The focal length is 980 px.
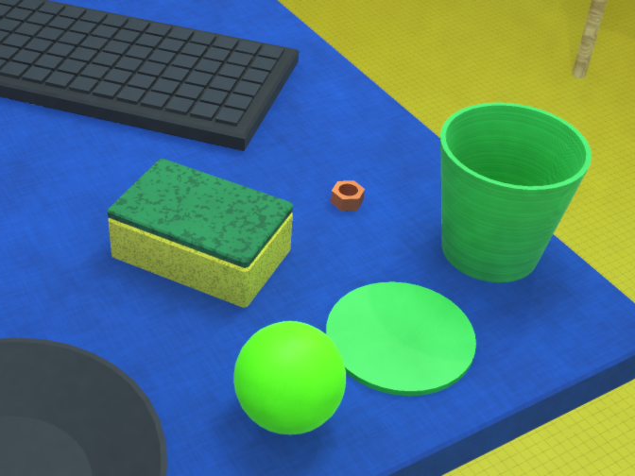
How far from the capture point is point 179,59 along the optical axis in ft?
2.441

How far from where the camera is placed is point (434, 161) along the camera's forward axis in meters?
0.693

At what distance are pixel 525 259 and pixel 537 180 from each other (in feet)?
0.187

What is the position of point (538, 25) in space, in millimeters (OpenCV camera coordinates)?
(489, -473, 2186)

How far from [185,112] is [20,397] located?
0.264m

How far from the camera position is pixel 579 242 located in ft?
5.325

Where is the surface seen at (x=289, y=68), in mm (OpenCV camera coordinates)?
(-22, -132, 757)

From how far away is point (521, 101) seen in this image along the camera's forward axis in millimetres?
1941

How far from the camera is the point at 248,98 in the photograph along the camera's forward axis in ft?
2.323

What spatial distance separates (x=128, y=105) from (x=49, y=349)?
9.70 inches

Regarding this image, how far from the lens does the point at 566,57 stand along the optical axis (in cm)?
208.5

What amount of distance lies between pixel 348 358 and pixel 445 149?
132 mm

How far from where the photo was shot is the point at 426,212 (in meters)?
0.649

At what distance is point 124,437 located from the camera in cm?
47.6

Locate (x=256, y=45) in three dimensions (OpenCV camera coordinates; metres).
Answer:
(-0.048, -0.151, 0.766)

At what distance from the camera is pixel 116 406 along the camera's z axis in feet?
1.597
